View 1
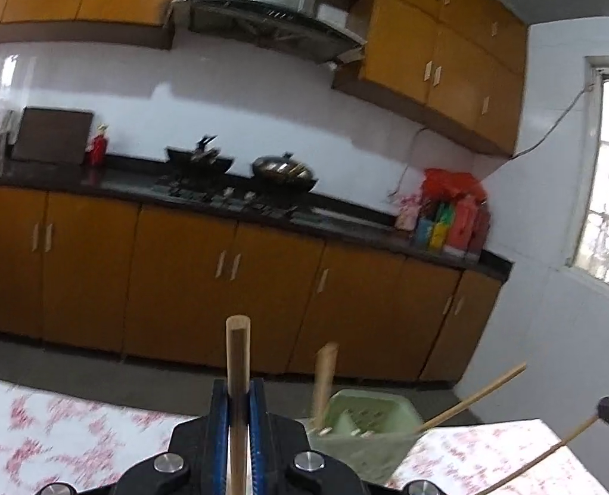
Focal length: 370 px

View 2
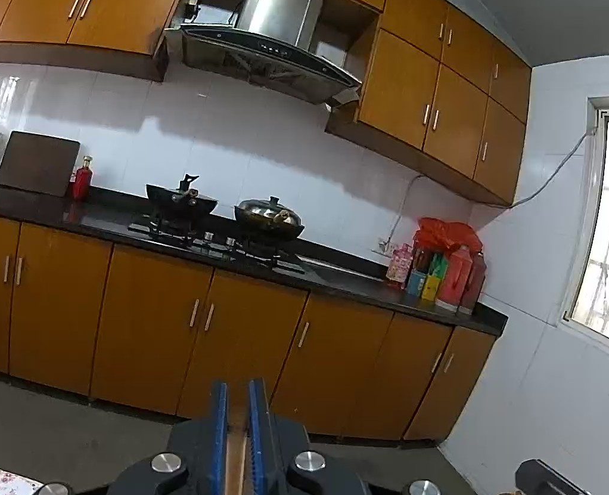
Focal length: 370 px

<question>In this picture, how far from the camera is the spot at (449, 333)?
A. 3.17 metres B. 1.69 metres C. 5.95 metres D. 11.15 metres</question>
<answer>B</answer>
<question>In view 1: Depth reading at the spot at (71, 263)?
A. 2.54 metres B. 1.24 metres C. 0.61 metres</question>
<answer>B</answer>
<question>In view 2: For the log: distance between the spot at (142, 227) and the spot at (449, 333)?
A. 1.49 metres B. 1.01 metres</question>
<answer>A</answer>
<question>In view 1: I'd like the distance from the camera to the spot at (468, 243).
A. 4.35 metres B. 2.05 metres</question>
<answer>B</answer>
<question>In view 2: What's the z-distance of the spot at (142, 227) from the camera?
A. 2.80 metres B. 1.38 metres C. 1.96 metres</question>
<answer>B</answer>
